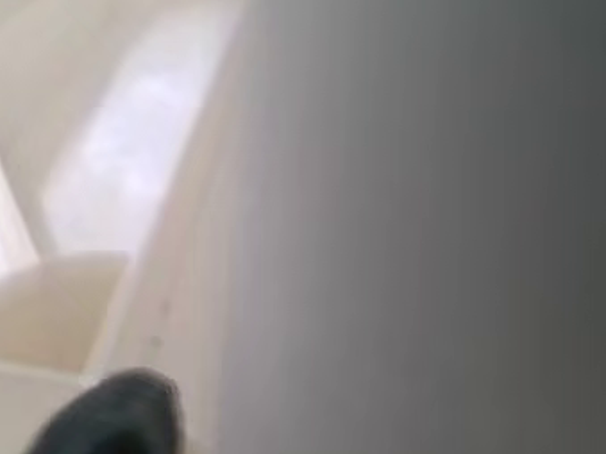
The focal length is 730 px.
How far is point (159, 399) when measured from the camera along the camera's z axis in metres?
0.095

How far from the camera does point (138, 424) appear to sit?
83mm

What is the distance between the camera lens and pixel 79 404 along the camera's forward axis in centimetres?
8.9

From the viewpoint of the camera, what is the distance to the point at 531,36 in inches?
4.39
